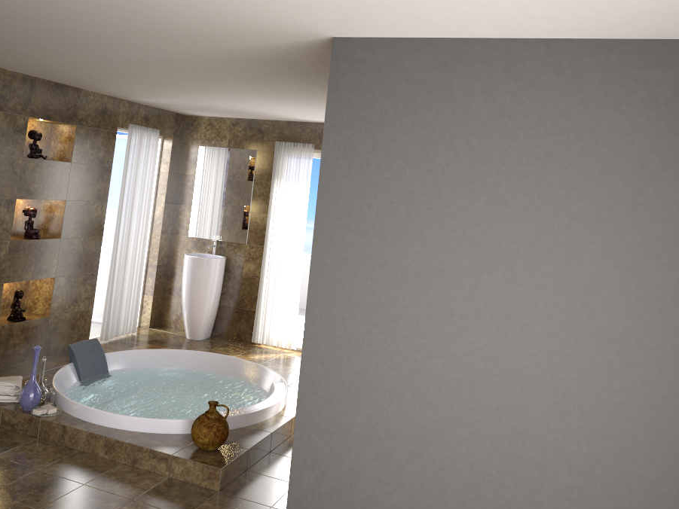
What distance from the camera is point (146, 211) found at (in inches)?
286

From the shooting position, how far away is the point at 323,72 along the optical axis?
401 centimetres

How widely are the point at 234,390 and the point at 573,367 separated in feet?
11.3

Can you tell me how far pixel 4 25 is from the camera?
3461 millimetres

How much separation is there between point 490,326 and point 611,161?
0.85 m

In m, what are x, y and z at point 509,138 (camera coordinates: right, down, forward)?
(0.73, -0.49, 2.78)

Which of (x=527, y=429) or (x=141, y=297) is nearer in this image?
(x=527, y=429)

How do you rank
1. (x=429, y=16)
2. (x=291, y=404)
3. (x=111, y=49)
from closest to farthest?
(x=429, y=16) < (x=111, y=49) < (x=291, y=404)

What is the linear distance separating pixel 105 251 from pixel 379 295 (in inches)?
221

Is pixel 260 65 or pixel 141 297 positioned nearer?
pixel 260 65

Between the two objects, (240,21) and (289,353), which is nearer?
(240,21)

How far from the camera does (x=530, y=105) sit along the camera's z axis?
274cm

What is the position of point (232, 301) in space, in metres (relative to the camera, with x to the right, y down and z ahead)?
(-1.21, 0.51, 7.61)

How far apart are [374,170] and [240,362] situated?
3.48m

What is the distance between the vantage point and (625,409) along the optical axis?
8.91 ft

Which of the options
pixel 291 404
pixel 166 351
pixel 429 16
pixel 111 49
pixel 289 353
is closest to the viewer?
pixel 429 16

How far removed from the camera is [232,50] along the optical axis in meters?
3.56

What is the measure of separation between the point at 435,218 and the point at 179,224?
5.42m

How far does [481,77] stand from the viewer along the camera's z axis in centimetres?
280

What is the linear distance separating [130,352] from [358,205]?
3.64 metres

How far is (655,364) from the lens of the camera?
2.67 meters

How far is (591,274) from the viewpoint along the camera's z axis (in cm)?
271

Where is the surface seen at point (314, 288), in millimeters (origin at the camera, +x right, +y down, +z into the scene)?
(-116, 148, 3127)
